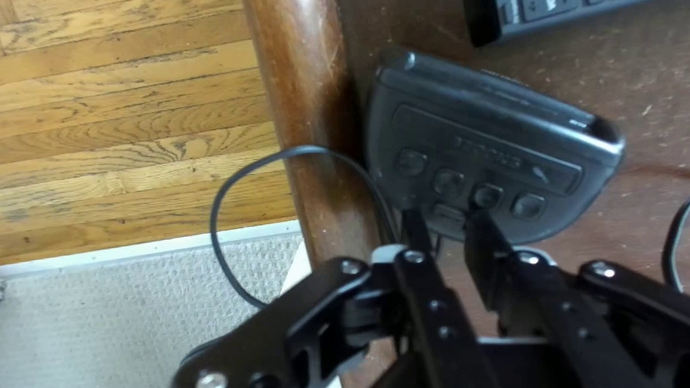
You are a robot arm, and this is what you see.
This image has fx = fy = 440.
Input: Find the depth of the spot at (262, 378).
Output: 0.086 m
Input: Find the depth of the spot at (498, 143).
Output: 0.157 m
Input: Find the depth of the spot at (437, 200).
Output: 0.173 m
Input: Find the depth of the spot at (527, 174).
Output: 0.161 m
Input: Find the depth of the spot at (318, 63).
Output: 0.181 m
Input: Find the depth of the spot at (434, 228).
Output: 0.180 m
